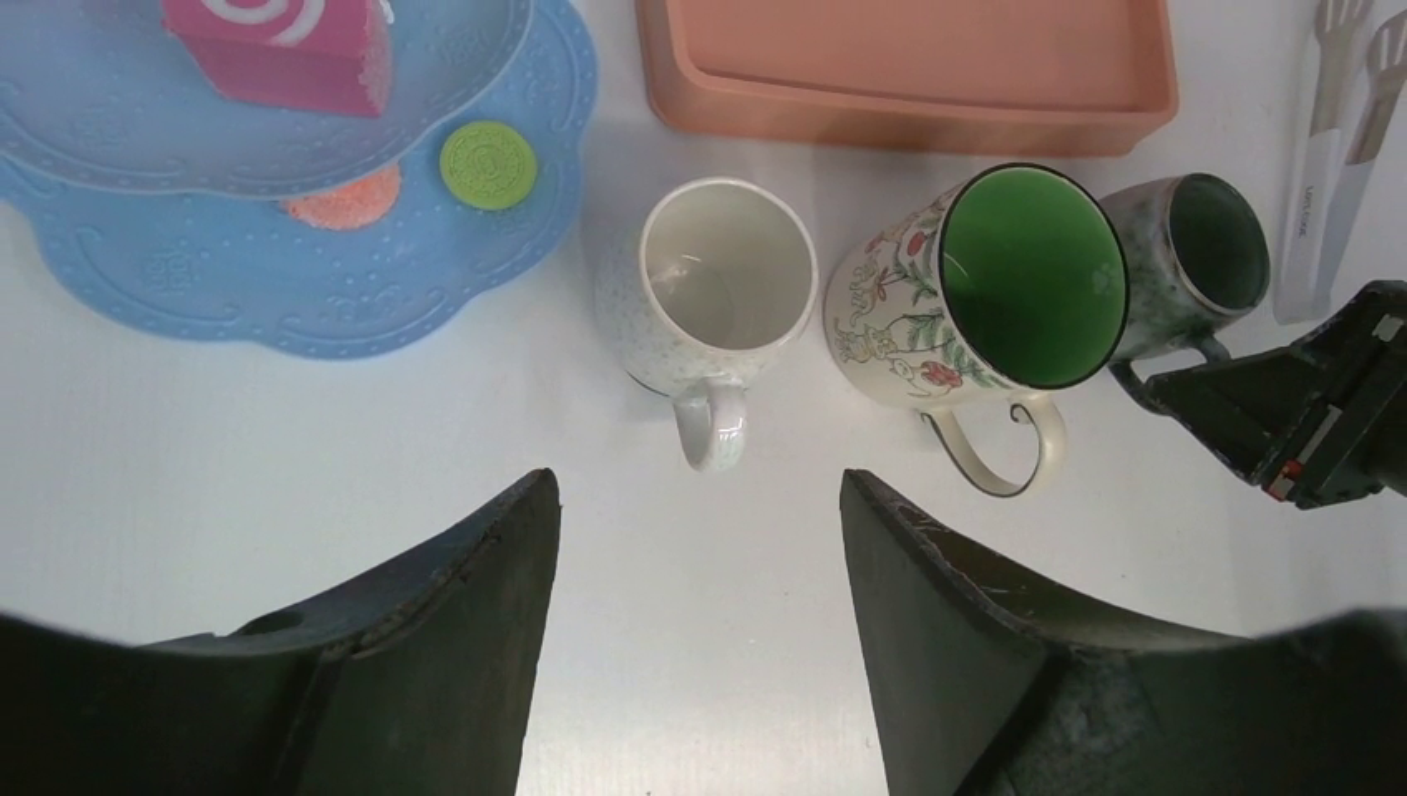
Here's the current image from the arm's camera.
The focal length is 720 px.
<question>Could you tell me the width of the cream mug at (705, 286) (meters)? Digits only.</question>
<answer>0.088</answer>
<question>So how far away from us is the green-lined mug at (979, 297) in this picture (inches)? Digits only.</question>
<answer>15.7</answer>
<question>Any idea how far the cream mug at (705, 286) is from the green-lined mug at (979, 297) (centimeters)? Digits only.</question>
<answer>15.6</answer>
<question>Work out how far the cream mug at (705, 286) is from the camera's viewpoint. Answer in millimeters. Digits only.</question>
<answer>374</answer>
